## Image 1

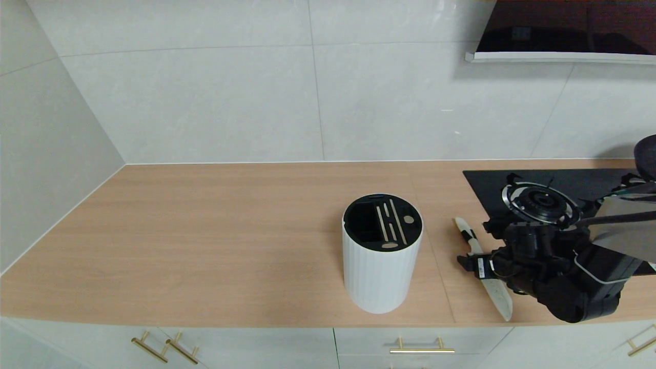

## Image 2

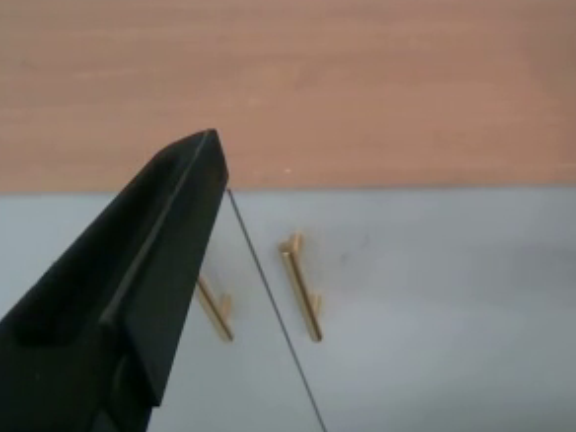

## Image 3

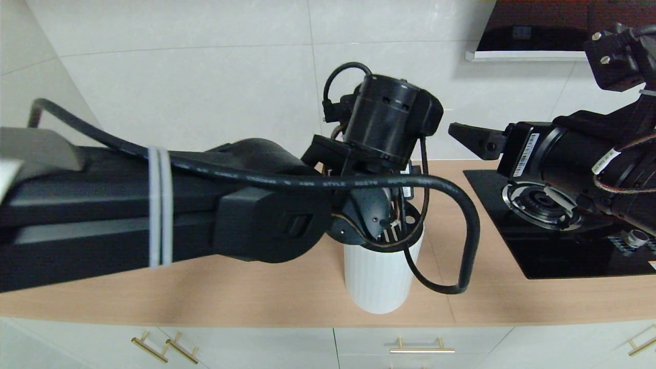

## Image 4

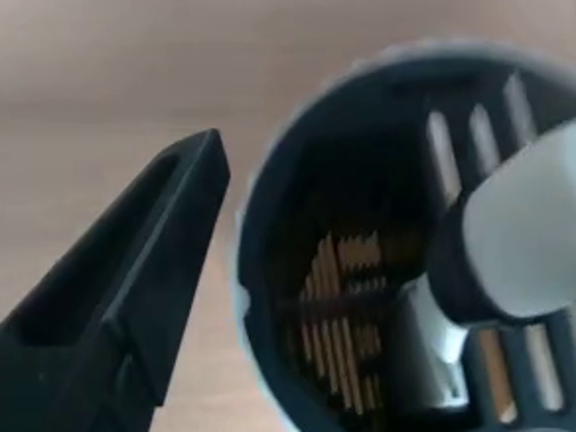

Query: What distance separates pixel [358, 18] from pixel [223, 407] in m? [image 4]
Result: 0.242 m
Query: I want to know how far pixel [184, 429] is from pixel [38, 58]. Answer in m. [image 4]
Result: About 0.232 m, straight-line.
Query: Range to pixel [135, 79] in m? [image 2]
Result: Maybe 0.515 m.
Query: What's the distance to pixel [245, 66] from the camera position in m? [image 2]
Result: Maybe 0.506 m.
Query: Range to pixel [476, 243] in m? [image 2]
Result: Its depth is about 0.494 m.
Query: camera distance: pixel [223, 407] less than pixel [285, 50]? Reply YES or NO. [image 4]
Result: YES
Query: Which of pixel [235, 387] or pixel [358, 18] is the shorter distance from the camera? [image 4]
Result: That's pixel [235, 387].
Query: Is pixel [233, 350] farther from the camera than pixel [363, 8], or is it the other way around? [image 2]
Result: That's pixel [233, 350].
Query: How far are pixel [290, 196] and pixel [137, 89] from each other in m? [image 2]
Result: I'd say 0.146 m.
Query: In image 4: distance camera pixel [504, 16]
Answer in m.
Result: Somewhere near 0.395 m.
